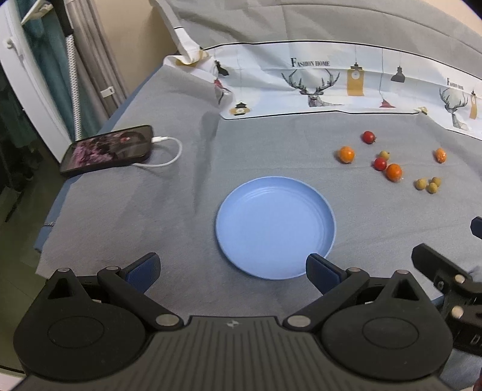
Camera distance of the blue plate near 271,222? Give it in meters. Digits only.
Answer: 0.375
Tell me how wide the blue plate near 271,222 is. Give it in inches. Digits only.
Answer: 7.7
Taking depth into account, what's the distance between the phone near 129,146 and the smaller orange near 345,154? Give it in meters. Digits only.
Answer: 0.419
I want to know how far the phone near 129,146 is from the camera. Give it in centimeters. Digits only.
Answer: 29.2
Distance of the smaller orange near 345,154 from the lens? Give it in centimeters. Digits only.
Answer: 43.8
